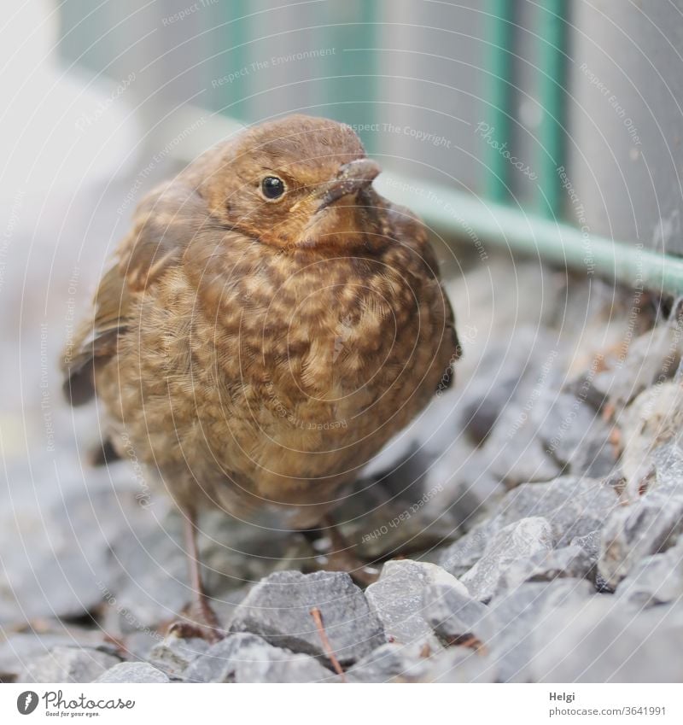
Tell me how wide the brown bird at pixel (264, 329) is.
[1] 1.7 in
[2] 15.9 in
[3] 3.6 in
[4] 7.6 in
[3]

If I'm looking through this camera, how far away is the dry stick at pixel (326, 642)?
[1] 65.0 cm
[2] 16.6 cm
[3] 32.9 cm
[3]

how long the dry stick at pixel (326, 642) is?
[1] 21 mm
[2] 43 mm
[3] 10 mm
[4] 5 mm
[1]

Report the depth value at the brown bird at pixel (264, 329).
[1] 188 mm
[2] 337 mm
[2]

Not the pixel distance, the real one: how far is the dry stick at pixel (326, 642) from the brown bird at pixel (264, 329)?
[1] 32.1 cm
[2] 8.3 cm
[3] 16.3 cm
[2]

